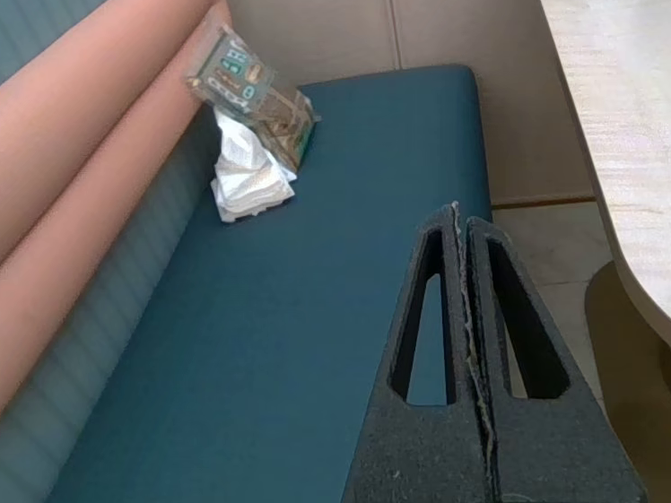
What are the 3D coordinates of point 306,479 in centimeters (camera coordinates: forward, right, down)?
(63.3, -2.9, 24.8)

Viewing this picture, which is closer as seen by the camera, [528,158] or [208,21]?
[208,21]

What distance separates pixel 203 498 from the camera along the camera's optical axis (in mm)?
648

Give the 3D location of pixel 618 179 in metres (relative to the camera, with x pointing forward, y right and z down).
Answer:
(0.414, 0.216, -0.055)

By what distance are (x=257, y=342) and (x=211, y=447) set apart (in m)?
0.161

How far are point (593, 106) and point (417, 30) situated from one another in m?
0.991

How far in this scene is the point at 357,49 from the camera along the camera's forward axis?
145.9 centimetres

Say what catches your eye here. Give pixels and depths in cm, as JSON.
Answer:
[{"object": "bench", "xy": [276, 342], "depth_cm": 80.4}]

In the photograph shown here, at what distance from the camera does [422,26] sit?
139.5cm

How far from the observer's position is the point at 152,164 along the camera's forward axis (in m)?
0.916

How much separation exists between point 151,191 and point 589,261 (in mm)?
1074

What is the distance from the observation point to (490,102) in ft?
4.905

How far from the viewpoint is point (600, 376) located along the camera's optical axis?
44.44 inches

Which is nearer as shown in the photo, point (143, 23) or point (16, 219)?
point (16, 219)

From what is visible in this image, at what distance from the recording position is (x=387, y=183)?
104.3 centimetres

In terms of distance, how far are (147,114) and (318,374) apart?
47.9 centimetres

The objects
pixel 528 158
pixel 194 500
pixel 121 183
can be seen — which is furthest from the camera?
pixel 528 158

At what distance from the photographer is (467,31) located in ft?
4.536
